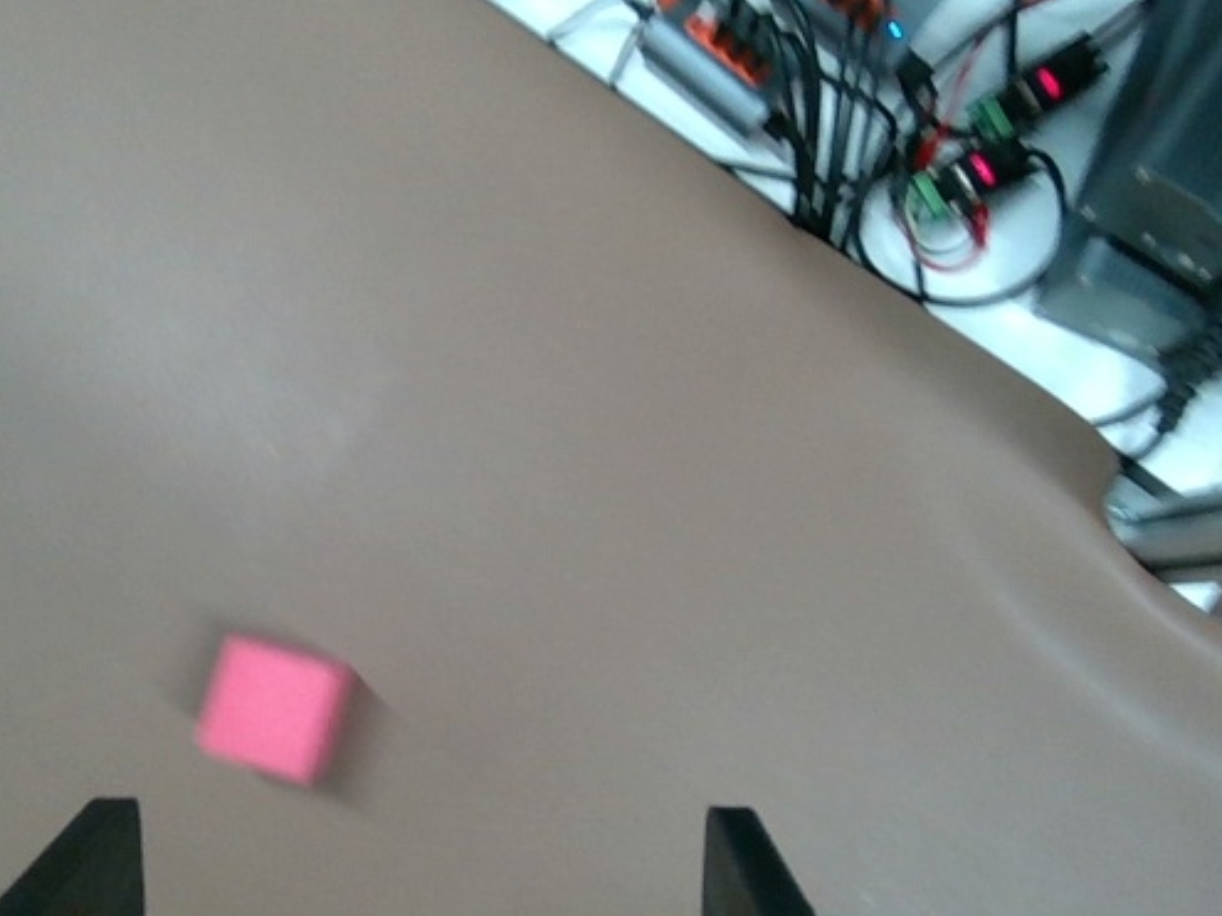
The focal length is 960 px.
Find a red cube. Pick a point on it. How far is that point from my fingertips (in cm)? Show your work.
Where the fingertips would meet: pixel (424, 858), depth ≈ 16.4 cm
Red cube: pixel (275, 709), depth ≈ 50.7 cm
Ahead = object depth - fingertip depth = 50.7 - 16.4 = 34.3 cm
Right of the fingertips ≈ -10.0 cm
Down from the fingertips ≈ 5.0 cm
Straight-line distance = √(ahead² + right² + down²) = √(34.3² + (-10.0)² + 5.0²) = 36.1 cm
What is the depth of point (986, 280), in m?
0.599
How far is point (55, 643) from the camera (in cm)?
57.2
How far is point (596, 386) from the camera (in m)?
0.587
